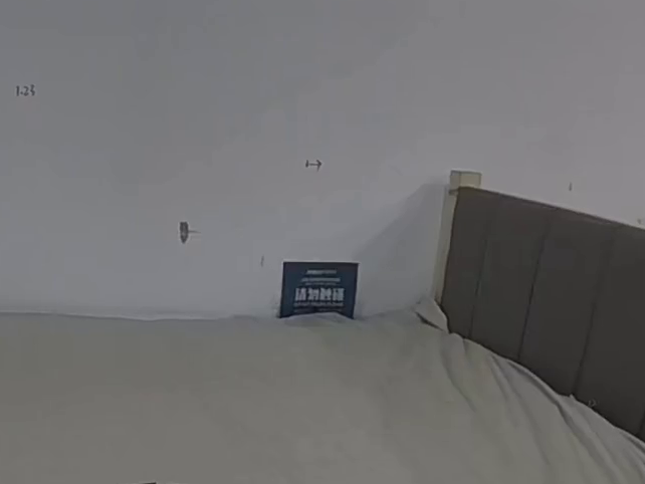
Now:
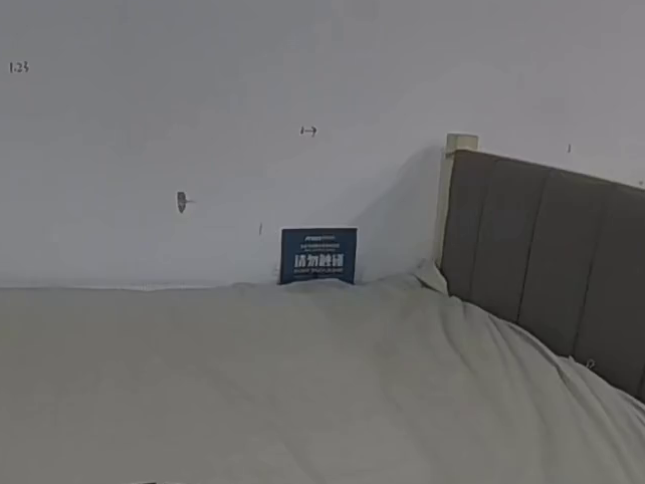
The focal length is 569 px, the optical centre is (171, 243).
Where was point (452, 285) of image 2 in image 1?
[453, 322]
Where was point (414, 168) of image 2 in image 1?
[417, 203]
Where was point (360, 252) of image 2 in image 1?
[360, 287]
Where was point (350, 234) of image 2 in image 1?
[351, 269]
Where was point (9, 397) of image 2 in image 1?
[8, 425]
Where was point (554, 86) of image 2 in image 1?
[556, 125]
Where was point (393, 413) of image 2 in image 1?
[396, 451]
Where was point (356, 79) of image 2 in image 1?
[361, 114]
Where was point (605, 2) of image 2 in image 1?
[608, 41]
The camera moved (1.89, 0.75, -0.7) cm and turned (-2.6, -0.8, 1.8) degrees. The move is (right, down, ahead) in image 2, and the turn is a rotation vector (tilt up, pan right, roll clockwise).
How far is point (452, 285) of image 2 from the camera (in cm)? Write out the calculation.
Match in image 1: (453, 322)
Lens distortion: too large to triangulate
Depth by eye: about 109.5 cm
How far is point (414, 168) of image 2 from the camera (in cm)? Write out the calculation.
Match in image 1: (417, 203)
Lens distortion: too large to triangulate
Depth by eye: about 121.8 cm
